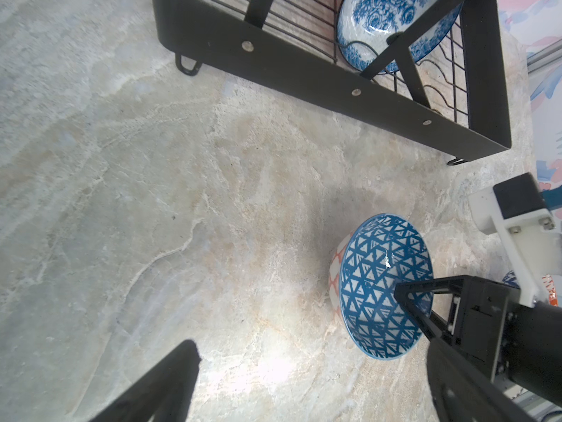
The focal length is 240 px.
For horizontal centring in the image, the blue triangle-patterned bowl at (387,258) has to move to the left.
Left/right direction to push the blue triangle-patterned bowl at (387,258) to the dish rack at (211,34): left.
Pushing the blue triangle-patterned bowl at (387,258) to the dish rack at (211,34) moves it, in depth from the camera, closer
Vertical direction in the photo, the blue triangle-patterned bowl at (387,258) to the dish rack at (211,34): up.
